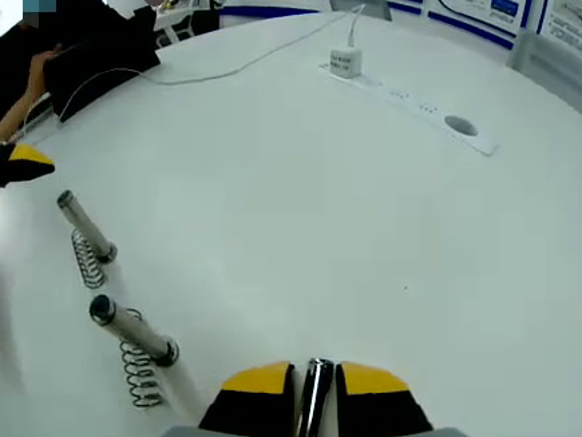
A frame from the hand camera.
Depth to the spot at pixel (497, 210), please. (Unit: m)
0.178 m
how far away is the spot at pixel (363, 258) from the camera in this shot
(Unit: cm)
15.8 cm
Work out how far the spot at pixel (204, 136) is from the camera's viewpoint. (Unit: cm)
25.0 cm
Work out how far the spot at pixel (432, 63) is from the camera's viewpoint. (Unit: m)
0.417 m
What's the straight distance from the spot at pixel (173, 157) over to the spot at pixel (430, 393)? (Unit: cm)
25.6 cm
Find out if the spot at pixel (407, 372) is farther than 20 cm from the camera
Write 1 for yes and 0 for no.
0
